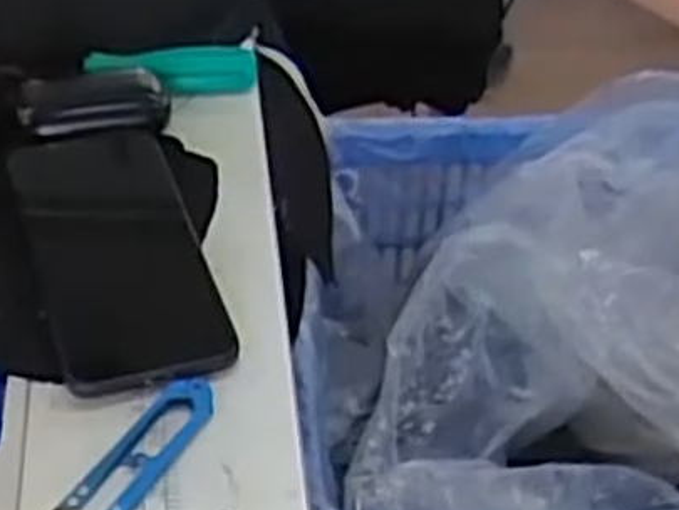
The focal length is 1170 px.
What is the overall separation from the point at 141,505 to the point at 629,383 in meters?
0.35

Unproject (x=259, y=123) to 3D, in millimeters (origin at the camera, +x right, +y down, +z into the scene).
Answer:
(-46, -75, 667)

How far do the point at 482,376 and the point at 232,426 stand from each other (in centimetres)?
21.2

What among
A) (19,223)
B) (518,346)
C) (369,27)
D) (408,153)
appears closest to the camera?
(19,223)

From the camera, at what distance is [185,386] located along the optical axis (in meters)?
0.50

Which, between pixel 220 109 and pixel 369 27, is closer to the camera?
pixel 220 109

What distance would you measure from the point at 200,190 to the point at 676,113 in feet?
1.42

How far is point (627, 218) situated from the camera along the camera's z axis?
0.89 metres

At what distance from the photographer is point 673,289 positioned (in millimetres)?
720

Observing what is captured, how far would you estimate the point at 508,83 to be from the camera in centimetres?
247.4

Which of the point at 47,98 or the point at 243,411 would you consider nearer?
the point at 243,411

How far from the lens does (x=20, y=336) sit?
1.693 feet

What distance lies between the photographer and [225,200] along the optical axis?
0.61 metres

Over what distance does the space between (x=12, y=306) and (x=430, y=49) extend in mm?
1020

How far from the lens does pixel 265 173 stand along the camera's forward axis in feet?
2.08

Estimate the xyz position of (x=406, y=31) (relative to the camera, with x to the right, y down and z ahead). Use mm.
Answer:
(81, -277, 1469)

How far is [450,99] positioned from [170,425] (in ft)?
3.54

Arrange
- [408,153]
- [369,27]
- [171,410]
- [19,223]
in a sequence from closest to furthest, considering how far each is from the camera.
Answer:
1. [171,410]
2. [19,223]
3. [408,153]
4. [369,27]

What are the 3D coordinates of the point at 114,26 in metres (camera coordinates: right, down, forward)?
(-0.138, -0.141, 0.712)

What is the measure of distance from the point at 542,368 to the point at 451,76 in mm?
818

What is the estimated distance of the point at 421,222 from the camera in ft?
3.40

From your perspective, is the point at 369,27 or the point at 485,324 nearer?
the point at 485,324

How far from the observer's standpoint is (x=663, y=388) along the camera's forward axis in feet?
2.31
